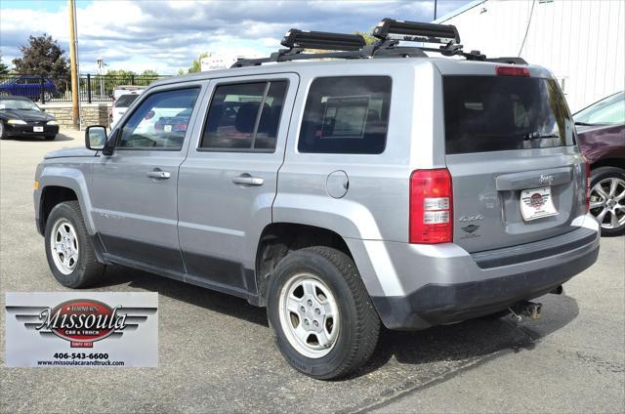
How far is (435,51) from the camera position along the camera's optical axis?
4137mm

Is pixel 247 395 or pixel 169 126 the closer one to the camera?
pixel 247 395

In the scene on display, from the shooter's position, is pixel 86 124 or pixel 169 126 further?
pixel 86 124

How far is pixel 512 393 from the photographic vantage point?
3.77 m

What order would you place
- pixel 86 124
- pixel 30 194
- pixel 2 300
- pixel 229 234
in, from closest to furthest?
1. pixel 229 234
2. pixel 2 300
3. pixel 30 194
4. pixel 86 124

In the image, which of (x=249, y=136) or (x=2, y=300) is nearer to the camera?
(x=249, y=136)

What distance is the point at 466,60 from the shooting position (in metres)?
3.93

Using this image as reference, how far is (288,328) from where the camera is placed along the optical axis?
13.2 feet

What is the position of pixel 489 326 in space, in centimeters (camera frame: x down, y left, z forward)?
(88, -130, 488)

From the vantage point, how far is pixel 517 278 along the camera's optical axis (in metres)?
3.64

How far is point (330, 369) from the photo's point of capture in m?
3.81

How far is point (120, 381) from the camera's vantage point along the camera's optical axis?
388cm

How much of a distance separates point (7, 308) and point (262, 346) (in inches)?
70.9

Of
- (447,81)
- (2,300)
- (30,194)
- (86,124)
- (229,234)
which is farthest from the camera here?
(86,124)

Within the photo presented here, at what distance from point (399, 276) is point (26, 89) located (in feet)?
104

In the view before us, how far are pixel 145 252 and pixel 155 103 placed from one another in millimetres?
1138

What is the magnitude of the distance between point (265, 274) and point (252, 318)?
844mm

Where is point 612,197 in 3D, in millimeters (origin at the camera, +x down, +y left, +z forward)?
(-110, -3560, 7883)

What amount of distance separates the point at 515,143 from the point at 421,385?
1.50 metres

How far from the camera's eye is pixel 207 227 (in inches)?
174

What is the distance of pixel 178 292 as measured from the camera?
5.64 m

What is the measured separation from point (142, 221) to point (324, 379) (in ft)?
6.27

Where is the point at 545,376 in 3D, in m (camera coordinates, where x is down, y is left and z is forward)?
(1.02, -1.41, 4.02)
